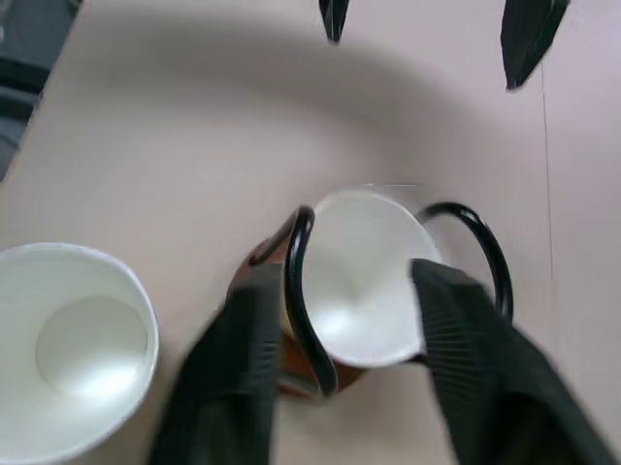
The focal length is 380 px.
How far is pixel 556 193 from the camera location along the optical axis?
367mm

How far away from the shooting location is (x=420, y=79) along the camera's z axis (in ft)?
1.118

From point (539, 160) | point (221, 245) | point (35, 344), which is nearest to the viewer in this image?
point (35, 344)

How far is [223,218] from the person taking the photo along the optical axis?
0.246m

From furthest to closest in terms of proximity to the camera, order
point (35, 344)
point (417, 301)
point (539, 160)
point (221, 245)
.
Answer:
point (539, 160)
point (221, 245)
point (35, 344)
point (417, 301)

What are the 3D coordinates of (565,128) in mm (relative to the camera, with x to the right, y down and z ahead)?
(272, -110, 397)

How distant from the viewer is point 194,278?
230mm

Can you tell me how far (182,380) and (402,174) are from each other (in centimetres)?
26.9

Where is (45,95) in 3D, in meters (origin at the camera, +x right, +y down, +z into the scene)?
(-0.160, -0.084, 0.231)

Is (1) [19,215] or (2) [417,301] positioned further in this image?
(1) [19,215]

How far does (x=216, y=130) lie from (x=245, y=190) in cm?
4.7

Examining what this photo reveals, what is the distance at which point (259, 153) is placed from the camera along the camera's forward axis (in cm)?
26.7

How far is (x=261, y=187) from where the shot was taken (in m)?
0.260

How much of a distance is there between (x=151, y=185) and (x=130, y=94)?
66 mm

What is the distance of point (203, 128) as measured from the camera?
25.8cm

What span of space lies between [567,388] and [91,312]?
0.213 metres

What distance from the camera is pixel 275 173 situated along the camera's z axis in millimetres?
267

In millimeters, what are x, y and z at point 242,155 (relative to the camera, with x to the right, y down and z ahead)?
(-44, -53, 262)

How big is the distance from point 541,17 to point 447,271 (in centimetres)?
9.6

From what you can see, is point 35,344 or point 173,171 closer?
point 35,344

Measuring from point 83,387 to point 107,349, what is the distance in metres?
0.021

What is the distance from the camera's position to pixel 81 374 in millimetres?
197
